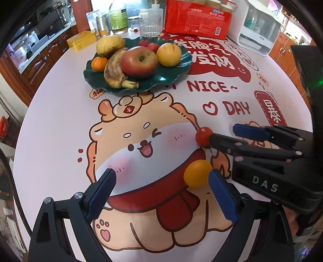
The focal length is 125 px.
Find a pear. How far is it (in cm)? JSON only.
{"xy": [110, 45], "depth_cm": 20.7}
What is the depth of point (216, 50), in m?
0.31
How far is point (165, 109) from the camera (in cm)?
19.6
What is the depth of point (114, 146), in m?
0.17
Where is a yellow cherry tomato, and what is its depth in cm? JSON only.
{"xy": [198, 175], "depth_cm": 13.0}
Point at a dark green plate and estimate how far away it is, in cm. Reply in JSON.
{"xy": [171, 78], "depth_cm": 20.0}
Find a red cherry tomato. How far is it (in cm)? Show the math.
Position in the image: (204, 136)
Opposite edges: (200, 147), (206, 126)
Size in the image = sqrt((206 - 200)^2 + (147 - 126)^2) = 22 px
Actual size: about 2.9 cm
Depth = focal length * actual size / size in the image = 125 * 2.9 / 22 = 16.5 cm
